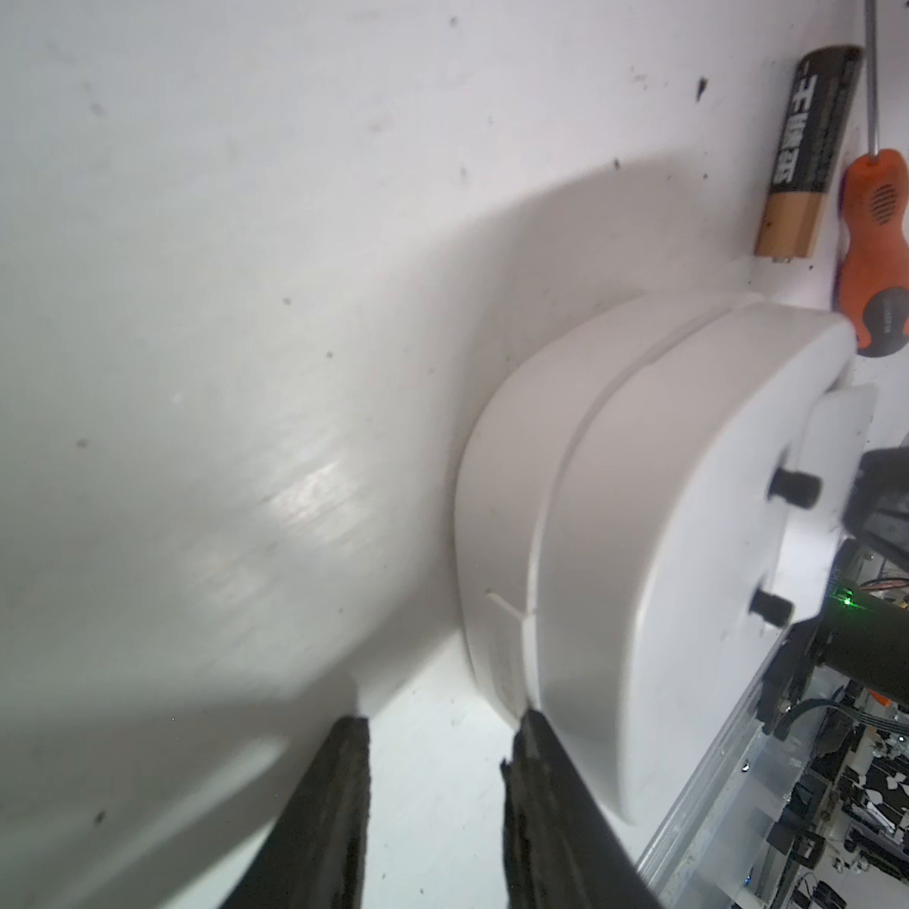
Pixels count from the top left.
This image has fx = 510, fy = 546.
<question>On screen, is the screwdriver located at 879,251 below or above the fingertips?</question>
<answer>above</answer>
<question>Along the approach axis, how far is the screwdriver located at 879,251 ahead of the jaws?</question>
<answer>141 mm</answer>
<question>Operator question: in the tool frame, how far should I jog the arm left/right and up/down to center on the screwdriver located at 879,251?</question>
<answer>right 165 mm and up 64 mm</answer>
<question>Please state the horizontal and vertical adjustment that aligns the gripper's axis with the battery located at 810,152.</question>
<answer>right 98 mm and up 93 mm</answer>
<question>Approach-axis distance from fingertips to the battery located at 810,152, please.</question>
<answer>92 mm</answer>
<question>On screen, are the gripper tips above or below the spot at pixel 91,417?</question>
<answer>below</answer>
